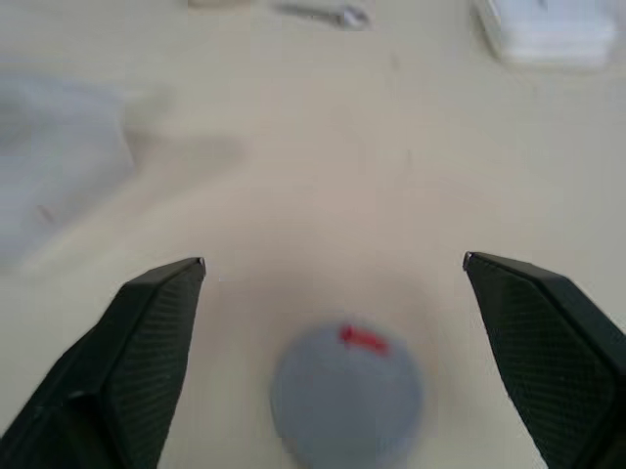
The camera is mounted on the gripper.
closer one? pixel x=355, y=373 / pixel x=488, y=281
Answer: pixel x=488, y=281
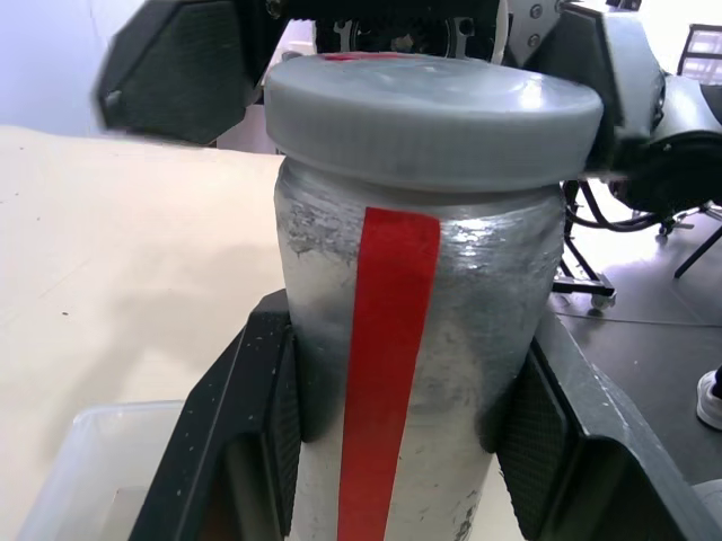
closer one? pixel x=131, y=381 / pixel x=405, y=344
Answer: pixel x=405, y=344
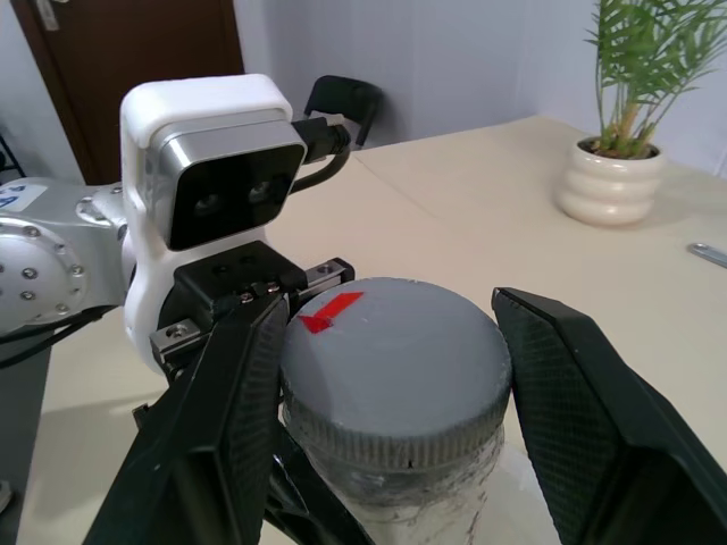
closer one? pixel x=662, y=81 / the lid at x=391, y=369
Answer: the lid at x=391, y=369
